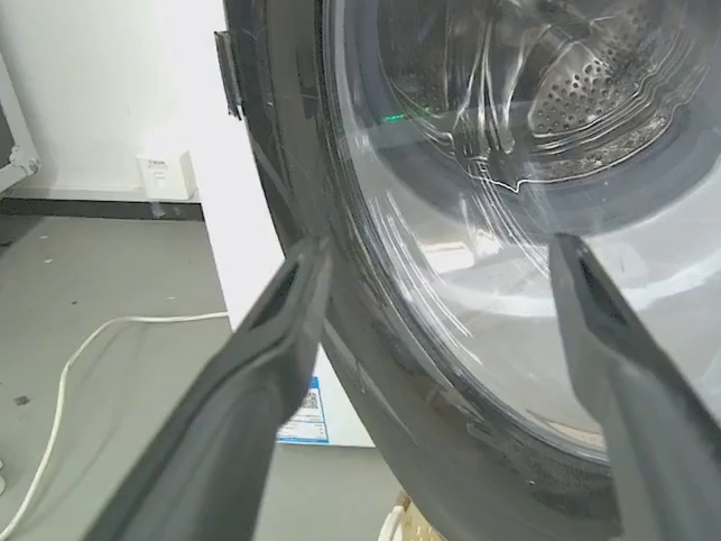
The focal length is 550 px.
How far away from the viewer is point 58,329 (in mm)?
959

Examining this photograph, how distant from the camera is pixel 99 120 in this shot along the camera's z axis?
111.1cm

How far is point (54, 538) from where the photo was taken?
2.163 ft

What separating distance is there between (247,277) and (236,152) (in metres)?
0.130

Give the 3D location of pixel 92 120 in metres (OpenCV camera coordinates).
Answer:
(-0.513, -0.289, 1.114)

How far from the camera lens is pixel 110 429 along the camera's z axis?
30.55 inches

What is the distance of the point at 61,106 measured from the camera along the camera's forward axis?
1110mm

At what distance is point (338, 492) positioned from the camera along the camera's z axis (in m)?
0.646

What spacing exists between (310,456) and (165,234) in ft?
2.138

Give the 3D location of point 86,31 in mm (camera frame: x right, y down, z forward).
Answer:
(-484, -422, 1008)

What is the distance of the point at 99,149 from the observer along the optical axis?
1152 millimetres

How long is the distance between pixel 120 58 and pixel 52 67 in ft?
0.463

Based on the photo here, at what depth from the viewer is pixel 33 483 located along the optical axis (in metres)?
0.724

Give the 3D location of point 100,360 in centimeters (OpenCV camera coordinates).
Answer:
(-38.1, 13.2, 88.7)

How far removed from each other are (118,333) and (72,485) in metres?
0.267

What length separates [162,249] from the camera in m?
1.127
